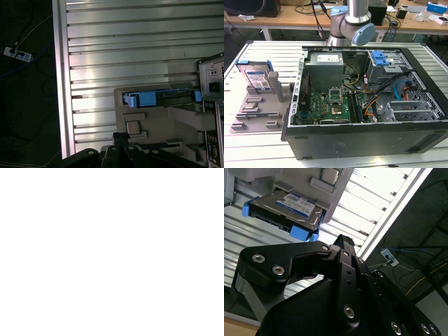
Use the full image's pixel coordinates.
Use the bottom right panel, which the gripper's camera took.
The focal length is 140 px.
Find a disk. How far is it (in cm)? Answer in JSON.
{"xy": [291, 207], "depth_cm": 24.2}
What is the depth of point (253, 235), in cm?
40.2
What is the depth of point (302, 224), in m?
0.213
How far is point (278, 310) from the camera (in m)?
0.056
